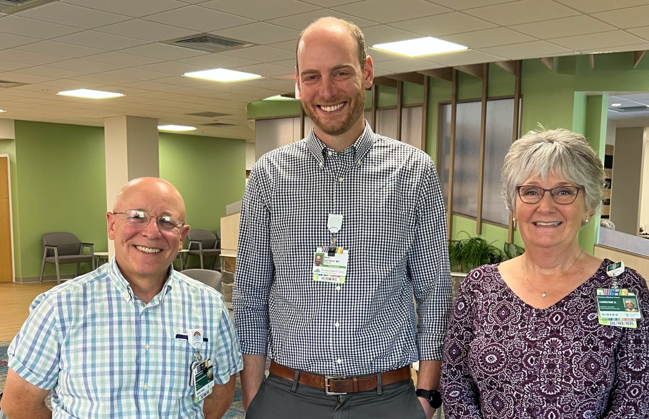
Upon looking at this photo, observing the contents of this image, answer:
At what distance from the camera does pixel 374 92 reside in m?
9.91

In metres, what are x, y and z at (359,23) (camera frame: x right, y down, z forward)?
(0.30, -1.61, 5.36)

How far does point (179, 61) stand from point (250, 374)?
18.4ft

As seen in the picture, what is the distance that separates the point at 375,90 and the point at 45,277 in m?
8.39

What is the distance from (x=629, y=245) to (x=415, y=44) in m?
3.88

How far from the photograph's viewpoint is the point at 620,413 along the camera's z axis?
1593 mm

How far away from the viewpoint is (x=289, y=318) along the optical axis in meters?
1.95

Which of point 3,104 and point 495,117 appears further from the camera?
point 3,104

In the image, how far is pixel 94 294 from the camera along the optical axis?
1889 mm

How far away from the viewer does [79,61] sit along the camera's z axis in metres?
7.09

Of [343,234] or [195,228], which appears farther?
[195,228]

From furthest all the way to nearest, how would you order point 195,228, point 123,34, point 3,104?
1. point 195,228
2. point 3,104
3. point 123,34

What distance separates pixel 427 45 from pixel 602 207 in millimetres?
4589

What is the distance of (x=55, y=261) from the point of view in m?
12.9

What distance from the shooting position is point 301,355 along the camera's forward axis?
1.89 m

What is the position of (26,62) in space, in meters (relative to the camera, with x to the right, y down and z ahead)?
(-3.43, -1.69, 7.18)

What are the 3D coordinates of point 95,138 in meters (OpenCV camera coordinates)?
(-5.34, -1.65, 14.50)

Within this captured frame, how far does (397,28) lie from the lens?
5.46 meters

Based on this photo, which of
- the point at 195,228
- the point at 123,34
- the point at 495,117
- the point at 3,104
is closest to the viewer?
the point at 123,34

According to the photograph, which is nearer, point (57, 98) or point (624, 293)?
point (624, 293)

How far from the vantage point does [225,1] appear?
4.74 m

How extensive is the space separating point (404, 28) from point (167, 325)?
421 centimetres

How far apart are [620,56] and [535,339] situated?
7.21 meters
